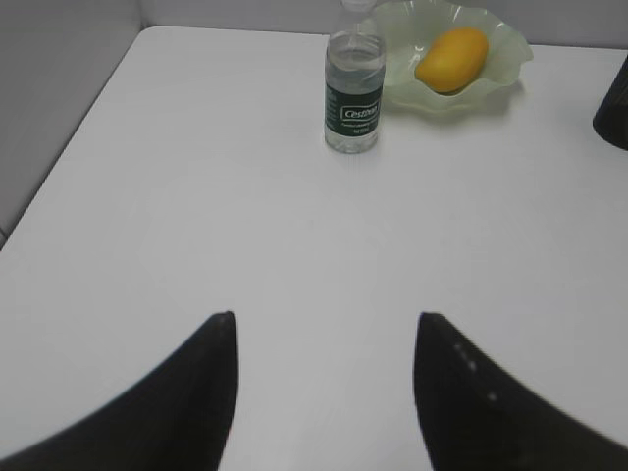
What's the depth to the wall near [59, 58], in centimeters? 51.2 cm
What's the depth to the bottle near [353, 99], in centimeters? 46.8 cm
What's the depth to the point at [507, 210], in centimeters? 47.0 cm
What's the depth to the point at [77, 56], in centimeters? 54.5 cm
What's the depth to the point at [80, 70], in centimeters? 55.3 cm
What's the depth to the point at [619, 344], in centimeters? 37.8 cm
